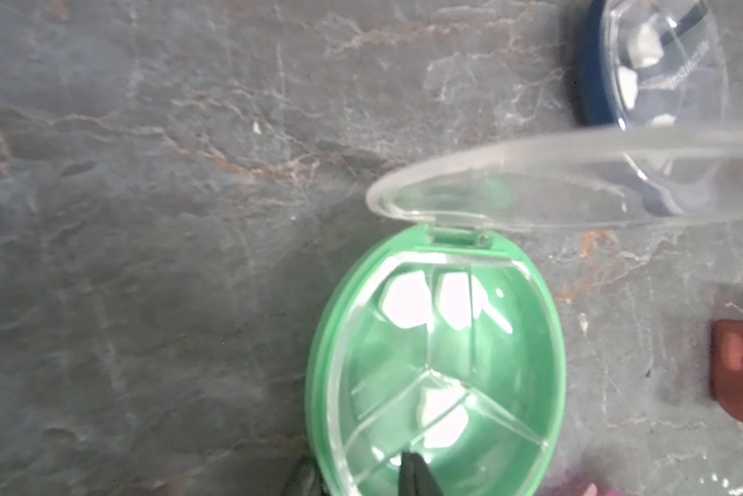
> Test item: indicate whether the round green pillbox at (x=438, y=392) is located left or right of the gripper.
right
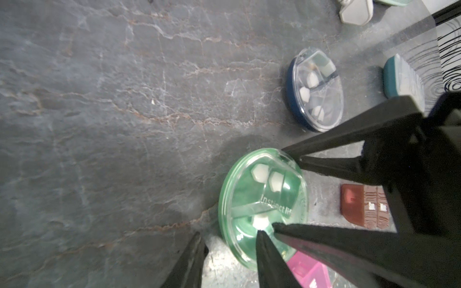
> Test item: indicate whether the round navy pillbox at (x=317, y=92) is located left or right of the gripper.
right
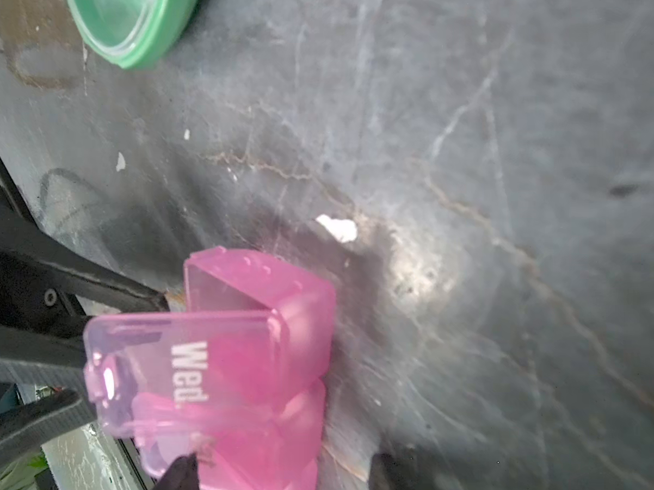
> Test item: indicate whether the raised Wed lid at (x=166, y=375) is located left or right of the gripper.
left
